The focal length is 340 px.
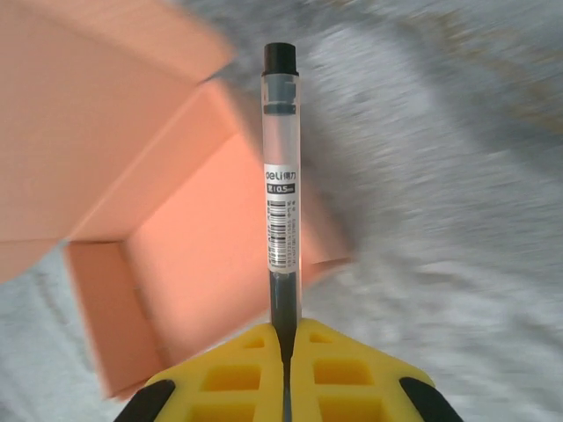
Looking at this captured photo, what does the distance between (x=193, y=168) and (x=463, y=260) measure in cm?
15.6

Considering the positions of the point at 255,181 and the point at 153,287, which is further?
the point at 153,287

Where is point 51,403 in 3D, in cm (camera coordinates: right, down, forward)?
(-19.8, 16.5, 29.2)

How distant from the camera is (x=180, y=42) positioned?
0.431ft

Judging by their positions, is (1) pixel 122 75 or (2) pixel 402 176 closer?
(1) pixel 122 75

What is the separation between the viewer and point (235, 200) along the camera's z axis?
0.20 m

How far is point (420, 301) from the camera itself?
15.1 cm

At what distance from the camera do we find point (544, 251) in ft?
0.42

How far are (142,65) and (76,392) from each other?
272mm

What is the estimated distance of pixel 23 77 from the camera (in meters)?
0.12

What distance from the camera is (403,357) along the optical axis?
15.3 cm

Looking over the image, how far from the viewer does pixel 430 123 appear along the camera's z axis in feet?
0.50

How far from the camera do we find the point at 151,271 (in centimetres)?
23.4

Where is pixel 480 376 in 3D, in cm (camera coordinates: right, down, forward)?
(8.0, 6.7, 13.8)

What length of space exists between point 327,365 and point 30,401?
363mm

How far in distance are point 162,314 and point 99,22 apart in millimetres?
176

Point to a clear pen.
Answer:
[281, 202]

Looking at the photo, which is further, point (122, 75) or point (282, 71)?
point (122, 75)
